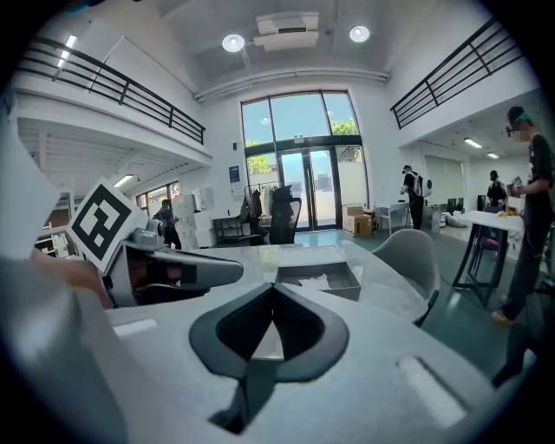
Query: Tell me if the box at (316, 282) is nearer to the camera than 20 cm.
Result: no
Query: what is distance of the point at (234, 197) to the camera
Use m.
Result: The camera is 3.552 m from the point at (234, 197).
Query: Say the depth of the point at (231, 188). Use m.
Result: Around 3.531 m.
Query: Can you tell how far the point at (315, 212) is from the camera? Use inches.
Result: 139.6 in from the camera.
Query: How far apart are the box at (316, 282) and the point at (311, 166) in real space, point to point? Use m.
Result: That's roughly 3.560 m.
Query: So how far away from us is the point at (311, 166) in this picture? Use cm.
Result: The depth is 340.4 cm.
